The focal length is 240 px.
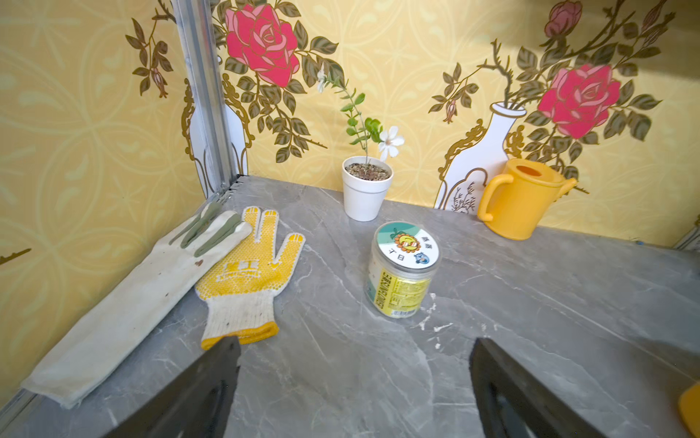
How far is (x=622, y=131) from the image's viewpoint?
445 millimetres

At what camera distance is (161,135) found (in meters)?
0.362

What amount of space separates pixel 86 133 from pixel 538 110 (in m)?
0.650

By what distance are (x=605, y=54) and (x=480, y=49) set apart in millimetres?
198

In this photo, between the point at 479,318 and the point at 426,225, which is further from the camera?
the point at 426,225

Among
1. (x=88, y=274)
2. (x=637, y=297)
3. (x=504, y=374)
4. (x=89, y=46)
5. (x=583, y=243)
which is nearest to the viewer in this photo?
(x=504, y=374)

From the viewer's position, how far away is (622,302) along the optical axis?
0.370 meters

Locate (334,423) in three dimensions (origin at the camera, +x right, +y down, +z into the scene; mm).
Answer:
(-15, 172, 215)

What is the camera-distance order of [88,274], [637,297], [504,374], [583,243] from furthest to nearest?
[583,243] > [637,297] > [88,274] > [504,374]

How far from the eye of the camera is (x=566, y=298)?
364mm

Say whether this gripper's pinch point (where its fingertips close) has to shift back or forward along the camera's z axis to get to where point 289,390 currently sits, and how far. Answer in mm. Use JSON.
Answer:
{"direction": "forward", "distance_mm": 134}

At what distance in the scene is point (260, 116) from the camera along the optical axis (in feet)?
1.558

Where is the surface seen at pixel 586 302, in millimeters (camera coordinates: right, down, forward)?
(348, 124, 362)

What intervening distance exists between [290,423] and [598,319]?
0.413 metres

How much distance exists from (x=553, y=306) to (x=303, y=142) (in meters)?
0.483

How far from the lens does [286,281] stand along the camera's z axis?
1.012 feet

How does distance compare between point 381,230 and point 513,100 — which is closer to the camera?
point 381,230

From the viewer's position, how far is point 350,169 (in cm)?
43.5

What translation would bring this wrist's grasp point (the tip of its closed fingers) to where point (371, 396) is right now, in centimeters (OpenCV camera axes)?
(1.9, 11.4, 13.9)

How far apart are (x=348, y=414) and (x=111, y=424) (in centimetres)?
19.0

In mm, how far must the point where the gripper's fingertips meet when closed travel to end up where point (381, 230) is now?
209

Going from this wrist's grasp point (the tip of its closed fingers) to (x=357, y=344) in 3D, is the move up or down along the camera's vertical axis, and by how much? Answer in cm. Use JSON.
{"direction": "down", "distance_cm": 8.5}

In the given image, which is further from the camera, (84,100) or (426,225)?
(426,225)

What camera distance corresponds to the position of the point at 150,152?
34.6cm

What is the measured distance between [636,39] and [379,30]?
398 mm

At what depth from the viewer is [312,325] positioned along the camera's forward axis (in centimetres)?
28.0

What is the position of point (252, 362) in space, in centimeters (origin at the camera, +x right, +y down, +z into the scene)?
(-9.8, 13.8, 24.2)
